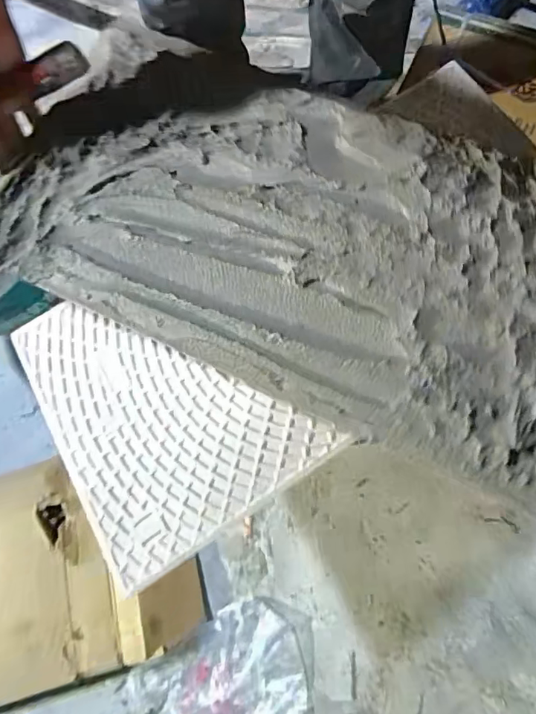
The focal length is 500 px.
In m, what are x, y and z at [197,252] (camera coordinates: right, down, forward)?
(-0.063, -0.102, 0.470)

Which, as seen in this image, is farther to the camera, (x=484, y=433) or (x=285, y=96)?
(x=285, y=96)

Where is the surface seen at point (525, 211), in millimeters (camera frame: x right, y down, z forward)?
(231, -131, 403)

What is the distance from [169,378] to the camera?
21.95 inches

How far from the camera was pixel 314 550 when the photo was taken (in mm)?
874

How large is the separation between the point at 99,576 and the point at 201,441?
486mm

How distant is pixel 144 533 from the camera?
0.534m

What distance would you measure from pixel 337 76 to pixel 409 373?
54.4 cm

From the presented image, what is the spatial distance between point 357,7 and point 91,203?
39.9 cm

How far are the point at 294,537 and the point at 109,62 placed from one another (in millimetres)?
738

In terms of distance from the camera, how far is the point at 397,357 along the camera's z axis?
0.408m

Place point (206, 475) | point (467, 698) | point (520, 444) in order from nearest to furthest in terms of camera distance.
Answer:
1. point (520, 444)
2. point (206, 475)
3. point (467, 698)

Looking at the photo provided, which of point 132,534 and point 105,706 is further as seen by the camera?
point 105,706

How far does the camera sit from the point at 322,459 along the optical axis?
501 mm

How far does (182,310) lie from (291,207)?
136 mm

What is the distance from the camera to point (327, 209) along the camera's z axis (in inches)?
17.40

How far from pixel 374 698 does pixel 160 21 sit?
1.024 meters

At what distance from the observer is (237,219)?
0.463 metres

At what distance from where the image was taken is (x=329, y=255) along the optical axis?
43.6cm

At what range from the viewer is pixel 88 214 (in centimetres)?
49.7

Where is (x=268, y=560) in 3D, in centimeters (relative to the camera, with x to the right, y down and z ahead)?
(1.2, 31.8, 88.6)

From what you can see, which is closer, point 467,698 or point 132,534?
point 132,534

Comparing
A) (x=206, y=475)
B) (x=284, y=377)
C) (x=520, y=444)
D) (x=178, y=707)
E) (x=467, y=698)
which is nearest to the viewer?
(x=520, y=444)
